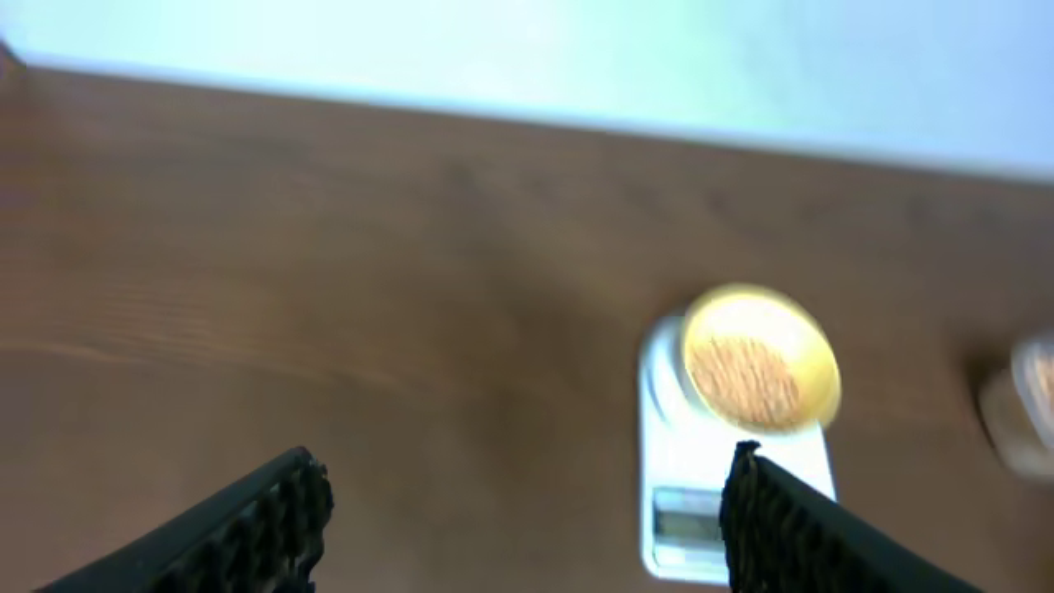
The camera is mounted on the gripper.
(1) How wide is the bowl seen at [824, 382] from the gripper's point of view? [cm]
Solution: About 11.2 centimetres across.
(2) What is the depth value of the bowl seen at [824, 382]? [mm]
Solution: I'd estimate 403 millimetres.
